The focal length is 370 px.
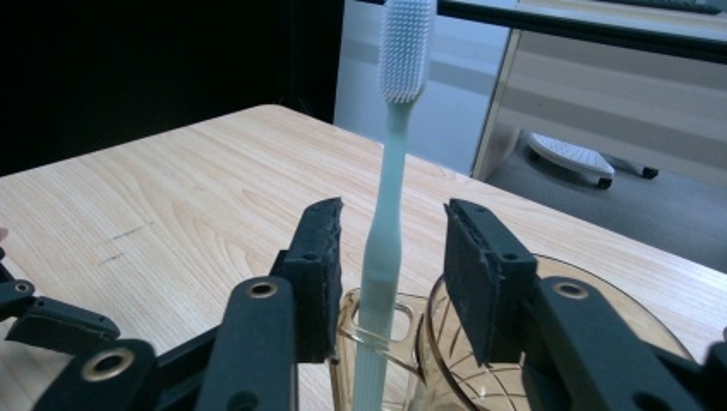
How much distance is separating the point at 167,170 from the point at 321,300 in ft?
1.124

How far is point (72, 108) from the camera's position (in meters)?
1.092

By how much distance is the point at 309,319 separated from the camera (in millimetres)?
75

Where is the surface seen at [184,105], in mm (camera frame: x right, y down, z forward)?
(-664, -372, 1380)

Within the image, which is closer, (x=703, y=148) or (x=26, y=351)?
(x=26, y=351)

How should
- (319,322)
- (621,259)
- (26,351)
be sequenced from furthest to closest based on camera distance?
(621,259) → (26,351) → (319,322)

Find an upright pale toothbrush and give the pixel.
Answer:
(390, 172)

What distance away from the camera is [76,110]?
1.101 metres

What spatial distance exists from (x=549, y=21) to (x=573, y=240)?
83.6 centimetres

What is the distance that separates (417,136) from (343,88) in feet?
1.463

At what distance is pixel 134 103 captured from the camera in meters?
1.230

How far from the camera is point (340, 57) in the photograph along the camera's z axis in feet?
5.662

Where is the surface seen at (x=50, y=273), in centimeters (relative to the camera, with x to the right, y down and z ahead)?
(-20.3, 4.4, 24.0)

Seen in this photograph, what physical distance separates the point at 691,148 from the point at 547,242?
1.205 meters

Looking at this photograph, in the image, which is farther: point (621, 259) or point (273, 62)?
point (273, 62)

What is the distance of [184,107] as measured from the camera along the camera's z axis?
1384 millimetres

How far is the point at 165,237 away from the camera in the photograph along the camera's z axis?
27.9 centimetres

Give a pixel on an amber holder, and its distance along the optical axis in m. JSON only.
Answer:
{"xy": [378, 341], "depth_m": 0.106}

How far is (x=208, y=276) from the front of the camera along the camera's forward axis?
250 mm
